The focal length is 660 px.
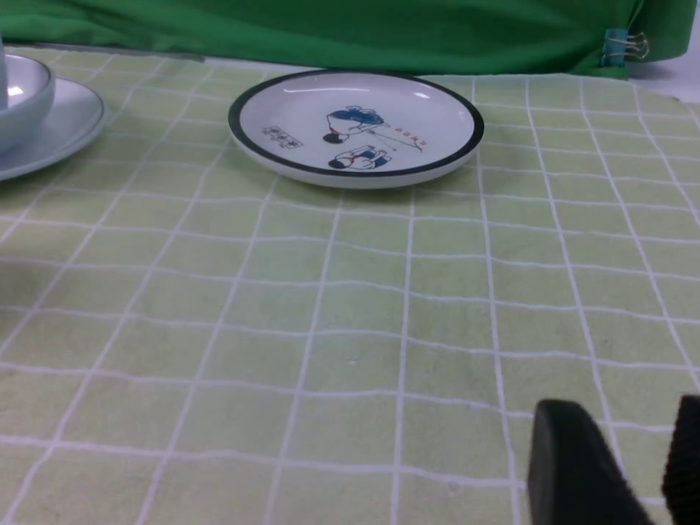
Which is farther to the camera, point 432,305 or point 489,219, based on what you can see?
point 489,219

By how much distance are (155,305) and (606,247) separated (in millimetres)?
269

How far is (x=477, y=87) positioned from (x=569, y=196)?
199mm

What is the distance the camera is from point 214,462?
276mm

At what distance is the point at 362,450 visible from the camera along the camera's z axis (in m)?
0.279

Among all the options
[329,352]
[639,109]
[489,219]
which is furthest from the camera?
[639,109]

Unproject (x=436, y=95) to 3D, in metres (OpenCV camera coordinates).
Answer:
(0.071, -0.138, 0.545)

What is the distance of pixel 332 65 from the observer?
2.120ft

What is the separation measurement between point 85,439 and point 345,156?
0.899 feet

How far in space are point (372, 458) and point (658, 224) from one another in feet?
0.884

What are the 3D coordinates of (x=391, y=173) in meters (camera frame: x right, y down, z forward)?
(0.028, -0.060, 0.441)

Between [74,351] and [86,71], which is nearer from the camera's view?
[74,351]

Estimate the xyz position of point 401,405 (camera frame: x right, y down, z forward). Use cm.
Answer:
(2.3, 6.5, 30.0)

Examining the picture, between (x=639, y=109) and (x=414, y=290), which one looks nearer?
(x=414, y=290)

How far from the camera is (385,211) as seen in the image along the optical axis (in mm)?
438

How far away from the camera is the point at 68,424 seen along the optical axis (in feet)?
0.959

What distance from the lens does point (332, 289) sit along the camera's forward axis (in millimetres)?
370

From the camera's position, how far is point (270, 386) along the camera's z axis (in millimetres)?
310

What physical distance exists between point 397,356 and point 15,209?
26.8 centimetres

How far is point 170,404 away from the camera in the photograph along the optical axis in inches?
11.88

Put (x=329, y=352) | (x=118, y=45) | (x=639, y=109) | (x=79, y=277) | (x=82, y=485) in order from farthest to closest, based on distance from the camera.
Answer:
(x=118, y=45)
(x=639, y=109)
(x=79, y=277)
(x=329, y=352)
(x=82, y=485)

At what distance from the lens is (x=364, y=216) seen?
0.432 metres

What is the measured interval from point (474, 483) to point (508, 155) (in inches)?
11.93
